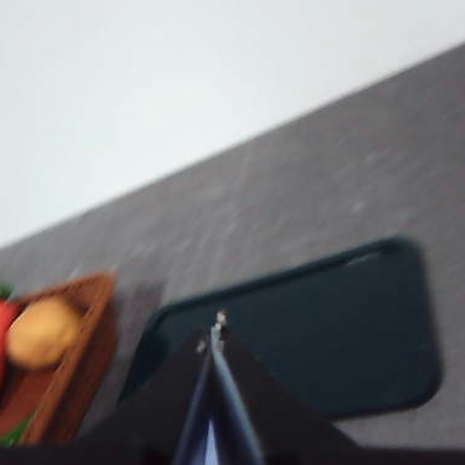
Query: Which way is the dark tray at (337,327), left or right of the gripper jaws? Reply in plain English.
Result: In the photo, the dark tray at (337,327) is found to the right of the gripper.
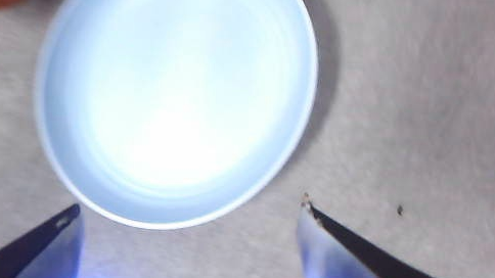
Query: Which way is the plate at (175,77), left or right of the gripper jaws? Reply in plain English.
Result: In the photo, the plate is found to the left of the gripper.
